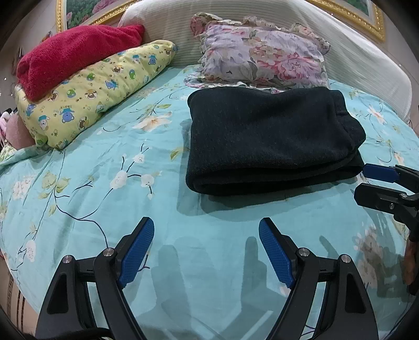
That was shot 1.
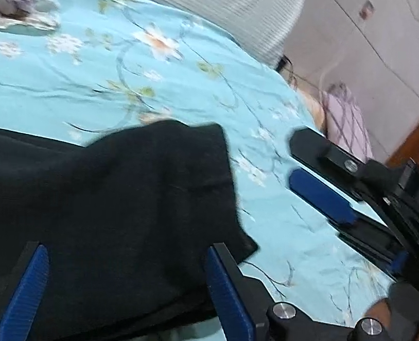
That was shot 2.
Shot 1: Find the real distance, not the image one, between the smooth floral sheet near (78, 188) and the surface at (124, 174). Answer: Roughly 7.1 centimetres.
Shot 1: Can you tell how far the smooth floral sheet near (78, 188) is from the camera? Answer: Roughly 16.1 centimetres.
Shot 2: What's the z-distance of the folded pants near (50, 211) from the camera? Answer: Roughly 15.2 centimetres.
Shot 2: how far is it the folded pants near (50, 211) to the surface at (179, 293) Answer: Roughly 8.8 centimetres.
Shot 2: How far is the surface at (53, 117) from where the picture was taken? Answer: Roughly 29.8 centimetres.
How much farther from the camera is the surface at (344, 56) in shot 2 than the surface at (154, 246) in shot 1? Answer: 132.1 centimetres.
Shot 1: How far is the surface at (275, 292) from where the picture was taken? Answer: Roughly 9.2 centimetres.
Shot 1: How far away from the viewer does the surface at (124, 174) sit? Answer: Roughly 17.7 centimetres.
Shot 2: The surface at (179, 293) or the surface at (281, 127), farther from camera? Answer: The surface at (281, 127).
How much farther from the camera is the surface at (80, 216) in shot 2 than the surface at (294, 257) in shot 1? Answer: 9.2 centimetres.
